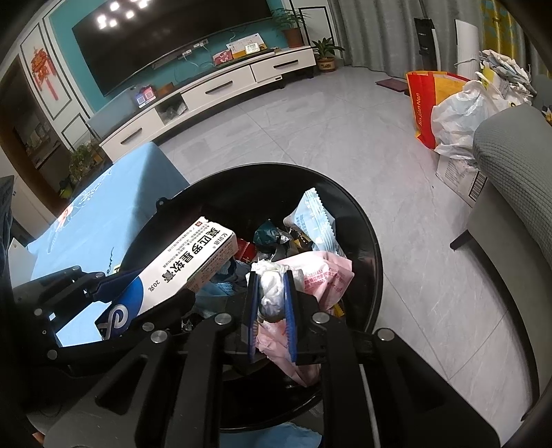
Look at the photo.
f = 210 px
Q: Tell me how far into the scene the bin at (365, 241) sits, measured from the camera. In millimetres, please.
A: ~130 mm.
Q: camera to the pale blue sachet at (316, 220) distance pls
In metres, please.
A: ~0.174 m.
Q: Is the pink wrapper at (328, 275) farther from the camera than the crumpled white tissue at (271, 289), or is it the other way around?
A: The pink wrapper.
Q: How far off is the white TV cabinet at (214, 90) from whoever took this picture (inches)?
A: ~55.8 in.
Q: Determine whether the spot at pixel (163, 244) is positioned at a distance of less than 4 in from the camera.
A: No.
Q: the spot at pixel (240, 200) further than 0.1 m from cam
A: Yes.
